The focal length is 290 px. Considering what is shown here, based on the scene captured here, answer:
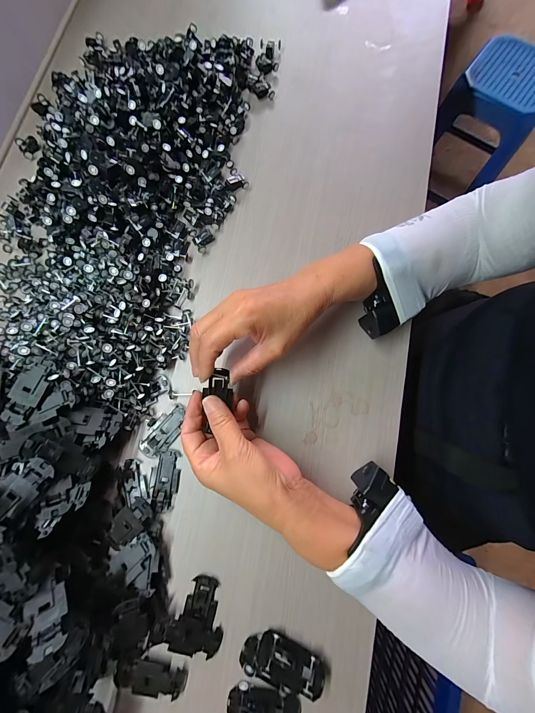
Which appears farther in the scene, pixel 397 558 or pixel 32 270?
pixel 32 270

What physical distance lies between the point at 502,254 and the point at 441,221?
0.07m

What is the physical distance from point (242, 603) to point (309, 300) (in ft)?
1.02

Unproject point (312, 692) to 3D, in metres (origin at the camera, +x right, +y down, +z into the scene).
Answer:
(0.041, 0.305, 0.262)

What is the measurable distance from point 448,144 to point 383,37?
0.96 metres

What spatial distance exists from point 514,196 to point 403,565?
0.35 metres

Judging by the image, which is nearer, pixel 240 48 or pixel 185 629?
pixel 185 629

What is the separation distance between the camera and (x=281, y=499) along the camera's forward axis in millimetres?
241

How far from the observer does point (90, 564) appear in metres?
0.28

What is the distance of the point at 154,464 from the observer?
1.054 ft

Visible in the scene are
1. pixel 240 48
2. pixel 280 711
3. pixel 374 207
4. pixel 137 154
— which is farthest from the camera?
pixel 240 48

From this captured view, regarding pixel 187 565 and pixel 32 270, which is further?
pixel 32 270

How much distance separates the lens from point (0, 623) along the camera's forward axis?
0.22 m

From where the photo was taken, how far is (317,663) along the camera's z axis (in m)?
0.27

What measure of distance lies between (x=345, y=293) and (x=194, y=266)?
7.88 inches

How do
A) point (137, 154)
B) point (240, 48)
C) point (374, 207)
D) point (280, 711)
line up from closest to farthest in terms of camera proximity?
point (280, 711)
point (137, 154)
point (374, 207)
point (240, 48)

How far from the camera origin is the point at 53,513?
25.7 centimetres

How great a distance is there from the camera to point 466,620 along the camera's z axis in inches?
9.23

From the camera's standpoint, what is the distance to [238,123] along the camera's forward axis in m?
0.41

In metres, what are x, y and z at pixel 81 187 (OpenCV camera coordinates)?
(-0.215, -0.195, 0.331)

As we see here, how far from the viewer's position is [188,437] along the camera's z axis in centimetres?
28.0

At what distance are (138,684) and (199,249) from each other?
0.47 metres

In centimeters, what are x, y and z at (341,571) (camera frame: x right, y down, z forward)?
(6.2, 18.1, 24.3)
